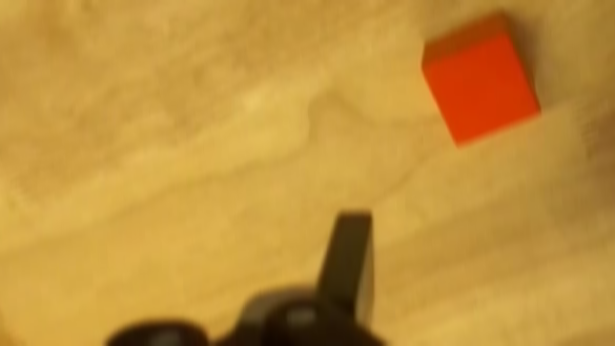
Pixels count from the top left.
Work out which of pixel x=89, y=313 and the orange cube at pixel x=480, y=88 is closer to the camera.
the orange cube at pixel x=480, y=88
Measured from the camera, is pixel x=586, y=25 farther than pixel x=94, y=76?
no
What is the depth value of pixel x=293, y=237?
330 millimeters
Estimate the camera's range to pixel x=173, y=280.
350 millimeters
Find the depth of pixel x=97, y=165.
331 millimeters
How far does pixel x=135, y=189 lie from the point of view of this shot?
333 millimeters
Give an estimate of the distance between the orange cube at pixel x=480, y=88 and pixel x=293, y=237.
111 millimeters
